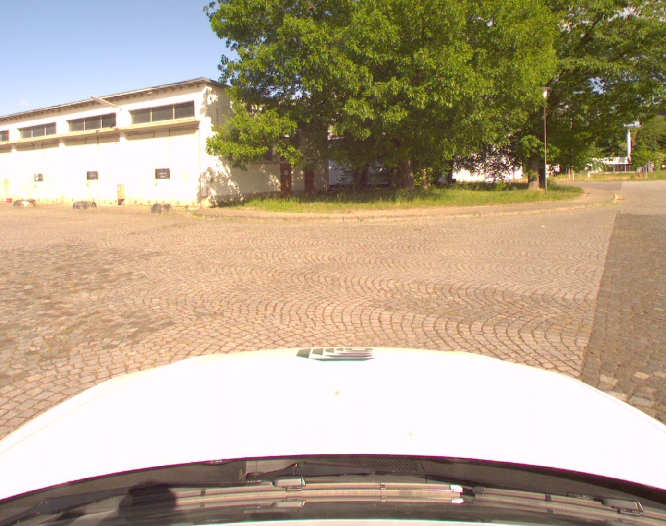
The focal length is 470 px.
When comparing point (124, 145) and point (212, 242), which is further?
point (124, 145)

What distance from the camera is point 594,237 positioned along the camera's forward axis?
10.4 meters

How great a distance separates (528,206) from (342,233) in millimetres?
10436

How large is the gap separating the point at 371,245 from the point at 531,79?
9.87 meters

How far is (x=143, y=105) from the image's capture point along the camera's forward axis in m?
21.8

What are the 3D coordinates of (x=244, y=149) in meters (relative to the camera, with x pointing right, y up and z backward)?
(-3.30, 4.11, -16.81)

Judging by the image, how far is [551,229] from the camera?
39.1 feet

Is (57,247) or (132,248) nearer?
(132,248)

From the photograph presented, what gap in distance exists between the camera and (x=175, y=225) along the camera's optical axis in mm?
14526

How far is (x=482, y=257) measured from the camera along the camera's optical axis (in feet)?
27.7

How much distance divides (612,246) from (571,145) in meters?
27.1

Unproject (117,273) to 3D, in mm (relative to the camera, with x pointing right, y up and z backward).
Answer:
(-3414, -140, -7535)

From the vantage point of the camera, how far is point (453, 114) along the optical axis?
50.1ft

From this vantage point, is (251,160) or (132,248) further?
(251,160)

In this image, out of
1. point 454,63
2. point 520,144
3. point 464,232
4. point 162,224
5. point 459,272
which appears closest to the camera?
point 459,272

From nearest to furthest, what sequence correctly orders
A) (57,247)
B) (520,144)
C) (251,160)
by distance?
(57,247) → (251,160) → (520,144)

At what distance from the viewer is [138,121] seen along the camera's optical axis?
76.8ft

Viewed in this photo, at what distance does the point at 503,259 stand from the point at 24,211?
22064 mm

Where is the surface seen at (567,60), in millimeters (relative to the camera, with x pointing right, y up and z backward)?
(11843, 9974, -22129)

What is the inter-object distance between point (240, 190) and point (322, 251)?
13.6 meters

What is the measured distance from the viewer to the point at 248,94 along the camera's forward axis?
57.4 ft

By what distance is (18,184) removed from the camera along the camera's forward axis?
2965 centimetres

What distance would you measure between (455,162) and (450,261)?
1006 inches
